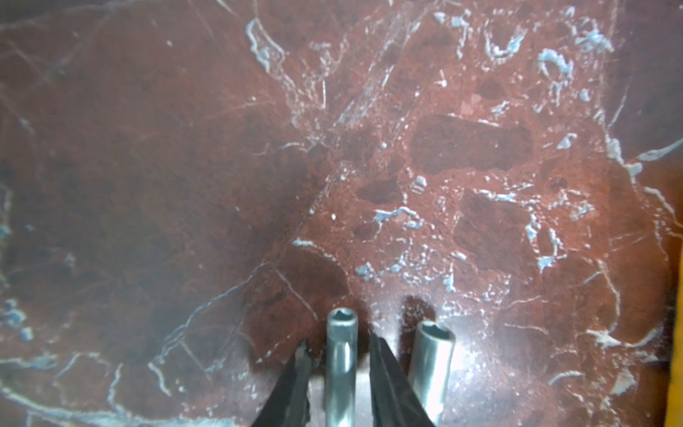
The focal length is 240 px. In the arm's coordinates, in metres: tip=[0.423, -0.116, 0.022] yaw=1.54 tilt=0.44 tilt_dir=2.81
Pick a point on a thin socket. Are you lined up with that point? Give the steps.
Thin socket: at (342, 319)
Where the gripper would land: (341, 347)
Offset right in the picture ≈ 0.001 m
Offset up in the picture ≈ 0.014 m
Picture right, in the arm's axes = (cos(yaw), sin(yaw)) = (cos(1.54), sin(1.54)) = (0.031, 1.000)
Picture up, in the arm's axes = (-sin(yaw), cos(yaw)) = (-1.000, 0.031)
Move = offset right × picture right + offset up × picture up = 0.001 × (0.031, 1.000) + 0.014 × (-1.000, 0.031) = (-0.014, 0.001) m
Target = tip + move = (0.423, -0.116) + (-0.014, 0.001) = (0.409, -0.115) m
Distance to move = √((-0.014)² + 0.001²) = 0.014 m
Lined up (within 0.02 m)? 0.014 < 0.02, so yes
